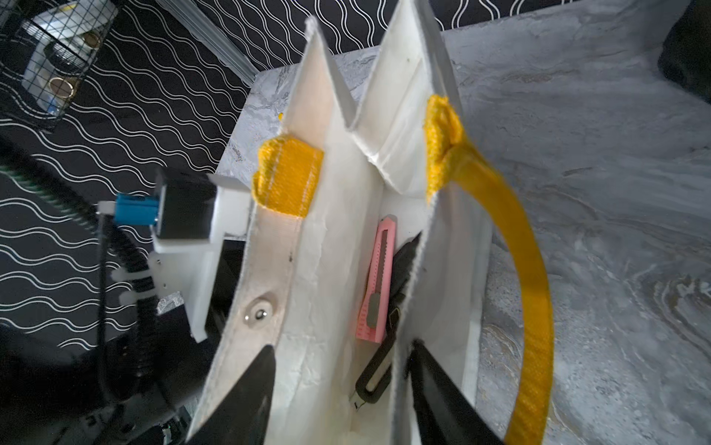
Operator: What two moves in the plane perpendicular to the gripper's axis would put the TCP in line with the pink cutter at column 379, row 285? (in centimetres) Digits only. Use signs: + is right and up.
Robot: (3.7, -9.9)
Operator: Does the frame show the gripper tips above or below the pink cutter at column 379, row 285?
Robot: below
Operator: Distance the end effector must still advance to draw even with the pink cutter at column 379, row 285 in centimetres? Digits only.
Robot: 15.6
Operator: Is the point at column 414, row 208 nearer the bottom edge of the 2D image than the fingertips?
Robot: no
